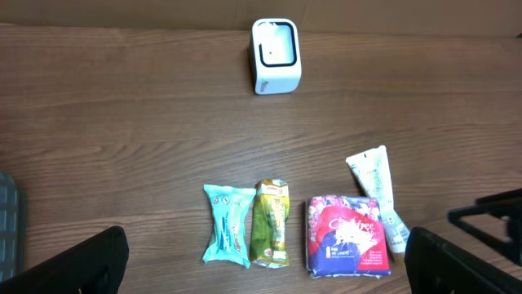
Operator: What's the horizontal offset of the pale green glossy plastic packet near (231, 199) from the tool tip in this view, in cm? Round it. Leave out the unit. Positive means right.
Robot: -5
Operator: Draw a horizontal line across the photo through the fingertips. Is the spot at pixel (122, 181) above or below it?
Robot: above
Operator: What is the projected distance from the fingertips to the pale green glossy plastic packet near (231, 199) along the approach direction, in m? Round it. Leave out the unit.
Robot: 0.28
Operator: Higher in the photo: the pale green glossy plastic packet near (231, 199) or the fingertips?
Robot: the pale green glossy plastic packet near (231, 199)
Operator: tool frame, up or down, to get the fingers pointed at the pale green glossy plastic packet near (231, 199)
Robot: down
